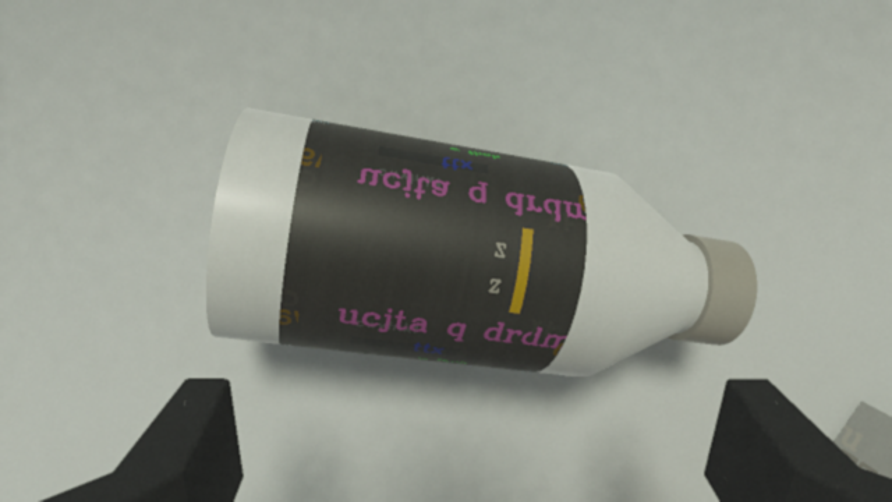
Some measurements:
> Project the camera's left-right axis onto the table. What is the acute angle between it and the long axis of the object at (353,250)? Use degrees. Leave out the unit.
10
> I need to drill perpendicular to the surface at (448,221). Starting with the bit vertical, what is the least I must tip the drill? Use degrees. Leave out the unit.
26
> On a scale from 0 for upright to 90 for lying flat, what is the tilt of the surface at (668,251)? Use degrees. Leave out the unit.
47
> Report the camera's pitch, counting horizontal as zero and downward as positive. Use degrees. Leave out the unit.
75
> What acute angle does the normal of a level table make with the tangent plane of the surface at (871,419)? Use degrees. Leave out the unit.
0
